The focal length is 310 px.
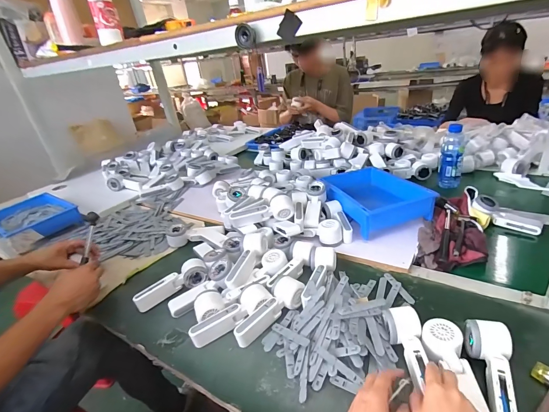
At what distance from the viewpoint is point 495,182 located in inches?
41.27

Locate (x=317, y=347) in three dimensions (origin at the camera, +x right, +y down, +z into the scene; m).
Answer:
(0.076, 0.243, 0.516)

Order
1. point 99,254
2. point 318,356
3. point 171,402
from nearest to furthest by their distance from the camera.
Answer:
point 318,356
point 99,254
point 171,402

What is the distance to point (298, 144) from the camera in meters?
1.430

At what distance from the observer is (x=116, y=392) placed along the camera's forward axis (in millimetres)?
1262

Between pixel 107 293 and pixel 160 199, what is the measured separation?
0.494 metres

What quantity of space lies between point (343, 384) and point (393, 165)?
88.9 centimetres

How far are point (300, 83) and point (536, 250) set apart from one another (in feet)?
5.474

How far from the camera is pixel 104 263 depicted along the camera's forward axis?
0.900 m

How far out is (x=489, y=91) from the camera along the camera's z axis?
1.545 metres

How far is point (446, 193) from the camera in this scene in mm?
1067

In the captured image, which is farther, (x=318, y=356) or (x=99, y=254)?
(x=99, y=254)

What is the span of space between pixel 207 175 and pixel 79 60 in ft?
1.919

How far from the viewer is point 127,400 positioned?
1268 mm

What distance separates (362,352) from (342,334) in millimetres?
43

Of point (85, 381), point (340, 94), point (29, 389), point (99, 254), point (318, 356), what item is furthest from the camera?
point (340, 94)

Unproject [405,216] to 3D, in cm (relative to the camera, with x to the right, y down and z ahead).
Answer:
(34.8, 2.8, 78.9)

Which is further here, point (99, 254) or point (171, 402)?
point (171, 402)

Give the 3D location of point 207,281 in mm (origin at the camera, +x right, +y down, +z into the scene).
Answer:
(-156, 177, 729)

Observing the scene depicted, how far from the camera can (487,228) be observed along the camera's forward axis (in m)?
0.799

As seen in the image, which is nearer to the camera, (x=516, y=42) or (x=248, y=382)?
(x=248, y=382)

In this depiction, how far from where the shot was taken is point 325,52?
1.843 m

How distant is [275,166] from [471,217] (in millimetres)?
775
